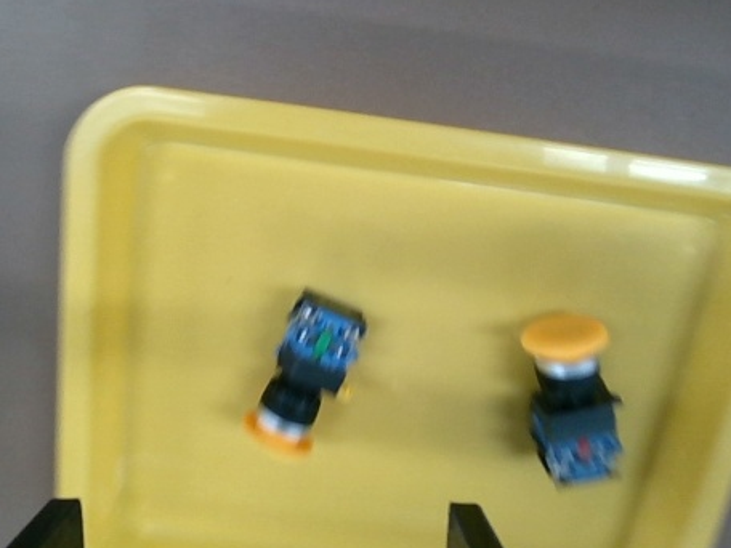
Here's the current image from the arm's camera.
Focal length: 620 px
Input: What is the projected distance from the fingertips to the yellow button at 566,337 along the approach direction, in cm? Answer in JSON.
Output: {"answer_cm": 13.0}
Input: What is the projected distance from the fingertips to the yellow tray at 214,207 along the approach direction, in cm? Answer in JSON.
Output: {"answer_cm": 14.9}
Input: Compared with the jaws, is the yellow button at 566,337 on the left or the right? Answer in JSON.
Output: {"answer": "right"}
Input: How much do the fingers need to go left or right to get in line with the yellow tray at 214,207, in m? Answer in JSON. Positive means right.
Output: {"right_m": -0.035}
